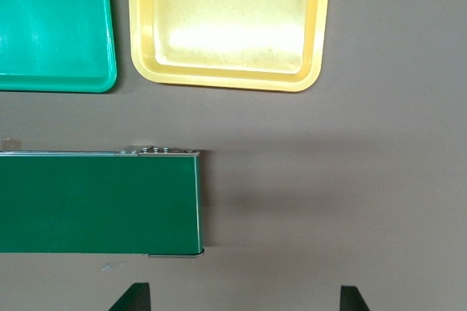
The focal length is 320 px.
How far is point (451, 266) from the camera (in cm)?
57.0
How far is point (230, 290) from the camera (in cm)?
58.2
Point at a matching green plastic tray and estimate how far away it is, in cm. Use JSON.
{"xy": [56, 32], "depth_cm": 46.1}
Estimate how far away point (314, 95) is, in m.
0.488
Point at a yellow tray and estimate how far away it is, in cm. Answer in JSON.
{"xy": [246, 31], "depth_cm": 46.3}
